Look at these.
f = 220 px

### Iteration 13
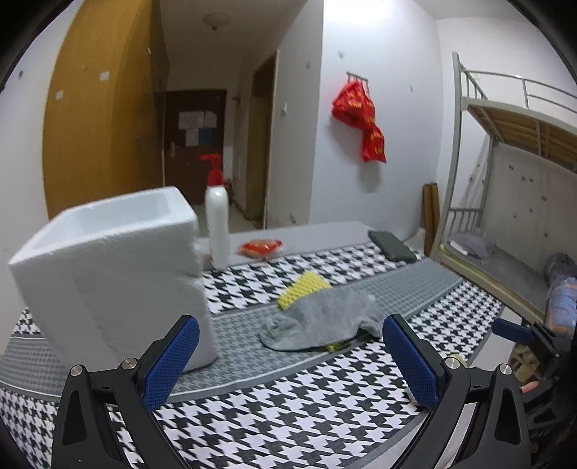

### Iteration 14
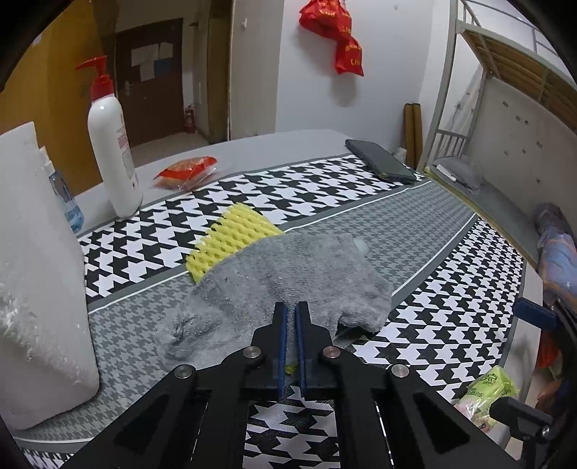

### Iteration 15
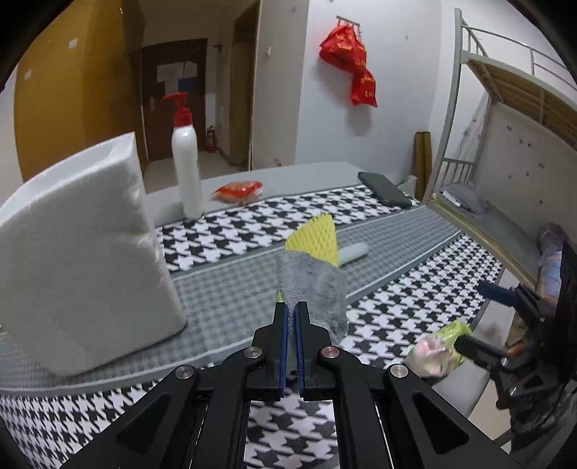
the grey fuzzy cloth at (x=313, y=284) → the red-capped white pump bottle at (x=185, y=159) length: 25.5 centimeters
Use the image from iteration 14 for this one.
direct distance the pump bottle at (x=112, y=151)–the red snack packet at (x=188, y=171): 10.3 centimeters
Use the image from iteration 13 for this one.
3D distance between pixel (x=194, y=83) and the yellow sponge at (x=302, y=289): 393.3 centimeters
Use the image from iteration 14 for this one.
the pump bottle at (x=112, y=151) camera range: 15.5 centimeters
